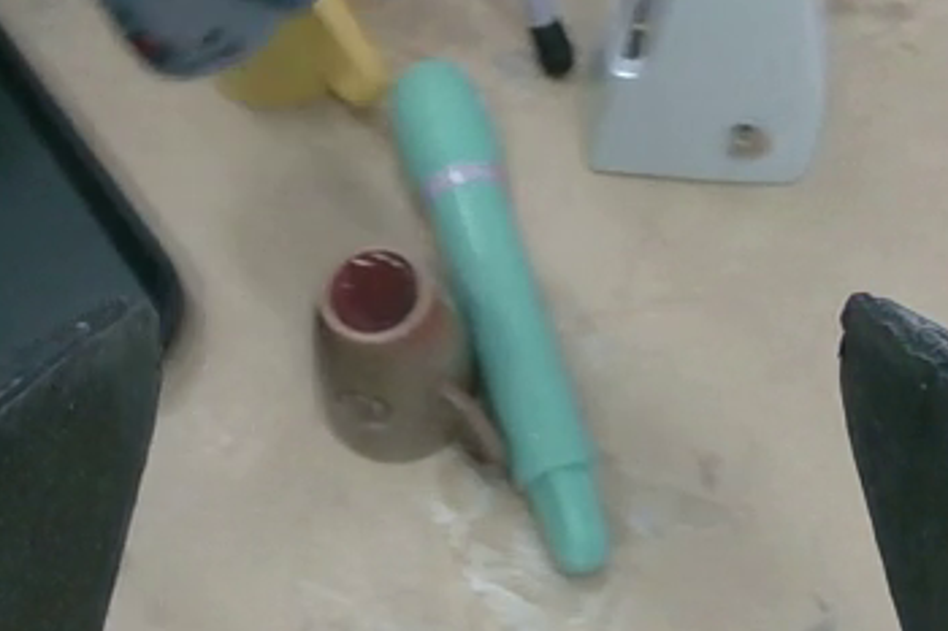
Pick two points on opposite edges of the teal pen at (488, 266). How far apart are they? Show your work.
Real span ≈ 23.5 cm
Edge pixels: (421, 62), (591, 573)
Apparent span = √((591 - 421)² + (573 - 62)²) = 539 px
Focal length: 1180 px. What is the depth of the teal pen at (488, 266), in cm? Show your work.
Distance from the camera = focal length · real span / apparent span = 1180 · 23.5 / 539 = 51.4 cm
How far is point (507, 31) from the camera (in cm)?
61.0
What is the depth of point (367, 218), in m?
0.55
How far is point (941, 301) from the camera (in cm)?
51.7
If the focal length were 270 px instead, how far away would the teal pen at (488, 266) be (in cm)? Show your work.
Distance from the camera = focal length · real span / apparent span = 270 · 23.5 / 539 = 11.8 cm
